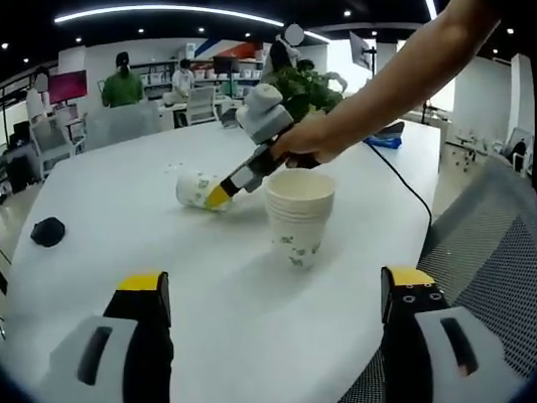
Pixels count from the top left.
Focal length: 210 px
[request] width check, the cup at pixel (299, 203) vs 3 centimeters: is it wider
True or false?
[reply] true
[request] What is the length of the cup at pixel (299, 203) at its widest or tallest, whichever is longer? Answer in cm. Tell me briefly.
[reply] About 11.0 centimeters, I think.
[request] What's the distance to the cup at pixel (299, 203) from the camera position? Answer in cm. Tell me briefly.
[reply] Around 19.2 centimeters.
